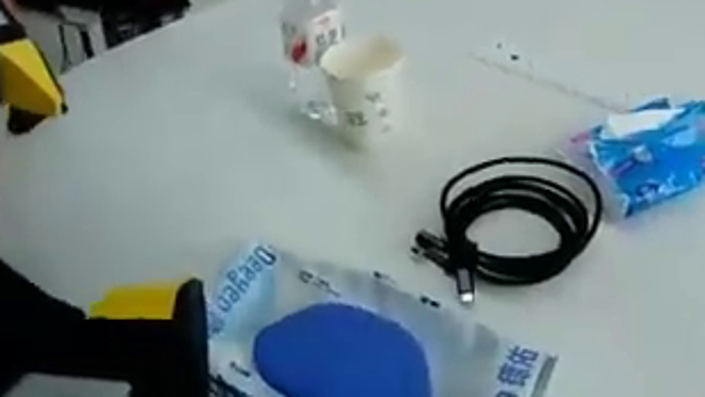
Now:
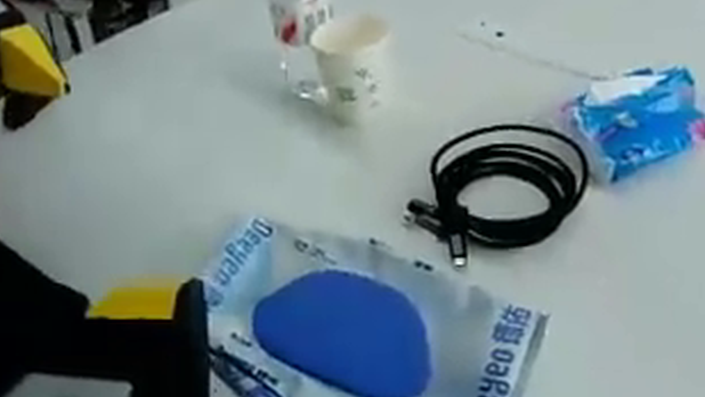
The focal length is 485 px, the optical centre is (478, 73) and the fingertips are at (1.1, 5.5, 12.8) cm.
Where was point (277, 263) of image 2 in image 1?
[280, 292]
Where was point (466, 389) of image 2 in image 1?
out of view
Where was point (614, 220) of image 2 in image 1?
[628, 256]
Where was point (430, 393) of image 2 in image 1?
out of view
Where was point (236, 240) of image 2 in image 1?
[237, 267]
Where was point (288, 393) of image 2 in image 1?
out of view
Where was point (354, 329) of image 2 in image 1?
[357, 364]
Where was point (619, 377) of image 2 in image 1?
out of view
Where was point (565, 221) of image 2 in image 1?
[576, 259]
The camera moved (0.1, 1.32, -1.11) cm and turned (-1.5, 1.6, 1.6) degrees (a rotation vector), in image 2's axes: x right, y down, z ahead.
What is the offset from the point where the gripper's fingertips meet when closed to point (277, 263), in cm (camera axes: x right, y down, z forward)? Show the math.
Same point in image 1: (280, 292)
Lens distortion: too large to triangulate
Depth by eye ≈ 29.0 cm
Right of the camera ≈ -13.6 cm
Down from the camera ≈ 12.9 cm
Offset = (right, down, depth) - fingertips = (-13.6, 12.9, 29.0) - (1.1, 5.5, 12.8) = (-14.7, 7.4, 16.2) cm
If I closed now, would that point be between the fingertips? no
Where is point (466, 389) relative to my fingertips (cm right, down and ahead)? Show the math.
Same point in image 1: out of view, so can't triangulate
Depth by eye ≈ 22.2 cm
Right of the camera ≈ -0.6 cm
Down from the camera ≈ 17.1 cm
Offset = (right, down, depth) - fingertips = (-0.6, 17.1, 22.2) - (1.1, 5.5, 12.8) = (-1.7, 11.6, 9.4) cm
If I closed now, would that point be between the fingertips? no
